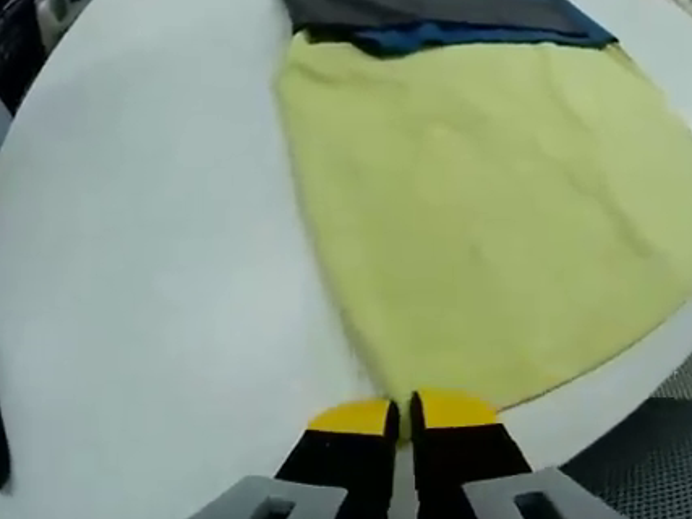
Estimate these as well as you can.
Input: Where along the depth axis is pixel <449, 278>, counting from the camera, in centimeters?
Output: 14.1
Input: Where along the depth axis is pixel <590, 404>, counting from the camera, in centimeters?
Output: 11.7
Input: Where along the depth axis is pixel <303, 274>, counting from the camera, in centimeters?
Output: 14.3
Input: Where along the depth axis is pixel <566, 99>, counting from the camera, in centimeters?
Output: 18.8
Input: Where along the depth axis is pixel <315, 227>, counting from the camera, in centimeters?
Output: 15.1
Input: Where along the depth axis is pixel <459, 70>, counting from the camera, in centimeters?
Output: 19.5
